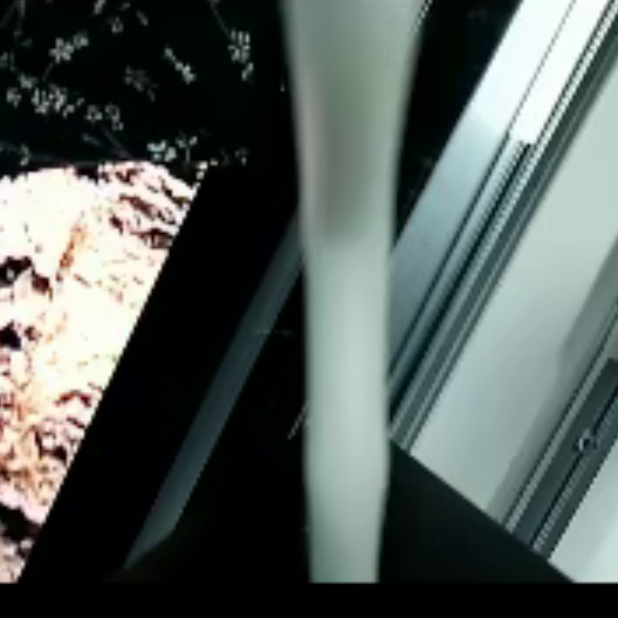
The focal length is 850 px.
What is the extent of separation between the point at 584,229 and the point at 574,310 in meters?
0.03

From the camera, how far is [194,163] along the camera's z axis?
0.33m

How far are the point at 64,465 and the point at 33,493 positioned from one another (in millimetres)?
18

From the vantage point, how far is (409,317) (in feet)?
1.10

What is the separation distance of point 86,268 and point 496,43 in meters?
0.18

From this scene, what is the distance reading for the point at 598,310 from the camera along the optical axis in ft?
1.05

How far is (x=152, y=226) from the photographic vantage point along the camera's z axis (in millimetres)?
329

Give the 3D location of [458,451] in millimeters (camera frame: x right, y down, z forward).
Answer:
(59, 57, 334)

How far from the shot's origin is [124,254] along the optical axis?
330mm

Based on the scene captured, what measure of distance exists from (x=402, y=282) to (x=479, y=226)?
1.46 inches

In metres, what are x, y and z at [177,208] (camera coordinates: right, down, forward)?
(-0.052, -0.039, 0.329)

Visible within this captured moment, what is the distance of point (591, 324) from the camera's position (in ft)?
1.06

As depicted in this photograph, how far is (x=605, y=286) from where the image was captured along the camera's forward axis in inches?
12.55

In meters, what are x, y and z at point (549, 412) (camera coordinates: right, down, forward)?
(0.094, 0.041, 0.329)

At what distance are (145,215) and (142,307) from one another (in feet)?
0.12

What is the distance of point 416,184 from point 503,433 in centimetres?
10.4

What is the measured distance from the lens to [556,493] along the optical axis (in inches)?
13.11

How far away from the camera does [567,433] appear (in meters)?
0.33
